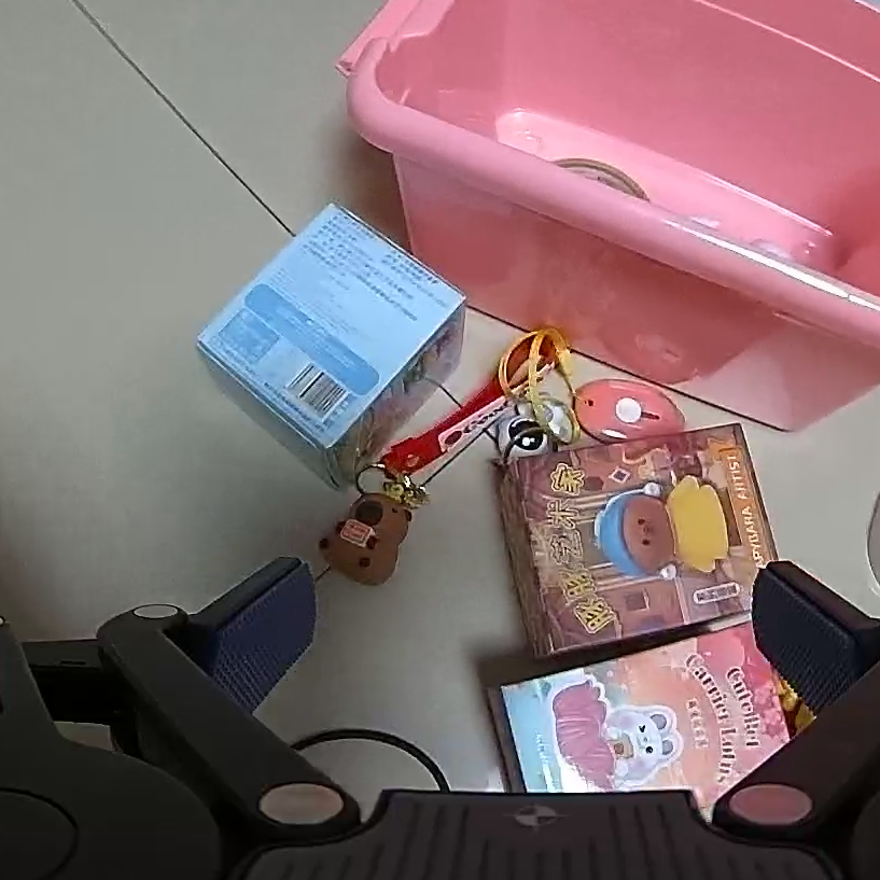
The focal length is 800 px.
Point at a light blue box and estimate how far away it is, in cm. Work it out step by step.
Location: (341, 335)
Opposite edges: (266, 418), (413, 258)
Size in the image = √((413 − 266)² + (418 − 258)²) = 217 px
Actual size ≈ 9.5 cm
Distance = focal length × actual size / size in the image = 800 × 9.5 / 217 = 35.0 cm
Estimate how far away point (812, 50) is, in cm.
37.2
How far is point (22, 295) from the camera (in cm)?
39.8
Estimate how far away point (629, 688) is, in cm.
29.4
